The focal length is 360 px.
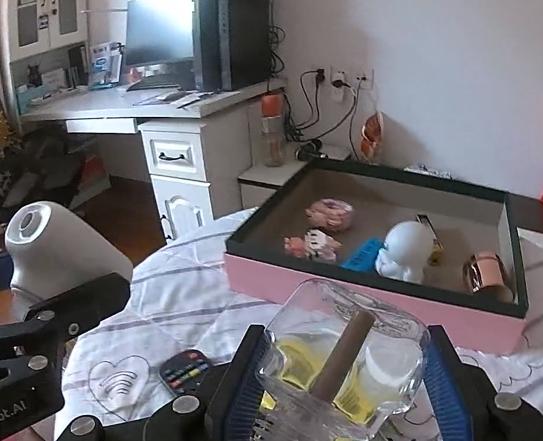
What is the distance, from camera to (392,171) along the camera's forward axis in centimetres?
46.8

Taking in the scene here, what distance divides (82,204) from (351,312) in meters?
2.467

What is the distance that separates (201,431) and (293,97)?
149.2 cm

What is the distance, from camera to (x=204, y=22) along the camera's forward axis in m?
1.121

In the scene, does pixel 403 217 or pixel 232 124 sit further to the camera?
pixel 232 124

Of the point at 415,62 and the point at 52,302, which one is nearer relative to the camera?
the point at 52,302

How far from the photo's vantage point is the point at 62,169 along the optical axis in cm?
170.5

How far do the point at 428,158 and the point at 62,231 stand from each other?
4.483ft

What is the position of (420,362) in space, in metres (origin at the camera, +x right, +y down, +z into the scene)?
(0.045, 0.044, 0.100)

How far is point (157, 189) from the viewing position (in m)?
1.317

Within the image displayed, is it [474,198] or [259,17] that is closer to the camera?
[474,198]

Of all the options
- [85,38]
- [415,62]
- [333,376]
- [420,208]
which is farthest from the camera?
[85,38]

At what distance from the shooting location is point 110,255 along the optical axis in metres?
0.157

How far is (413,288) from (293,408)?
208mm

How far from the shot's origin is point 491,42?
3.211 feet

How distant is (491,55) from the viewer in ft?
3.277

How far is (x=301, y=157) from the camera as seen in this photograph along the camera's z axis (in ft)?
4.393

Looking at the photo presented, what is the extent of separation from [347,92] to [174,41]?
31.44 inches

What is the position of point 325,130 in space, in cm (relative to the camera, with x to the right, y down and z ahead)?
(21.0, -36.9, 144.6)

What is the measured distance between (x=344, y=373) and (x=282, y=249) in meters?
0.309

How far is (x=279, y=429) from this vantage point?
0.089 metres

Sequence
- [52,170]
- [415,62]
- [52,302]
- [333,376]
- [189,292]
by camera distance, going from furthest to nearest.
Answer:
1. [52,170]
2. [415,62]
3. [189,292]
4. [52,302]
5. [333,376]

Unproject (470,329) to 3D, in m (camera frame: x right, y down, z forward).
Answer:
(0.162, 0.091, 0.260)
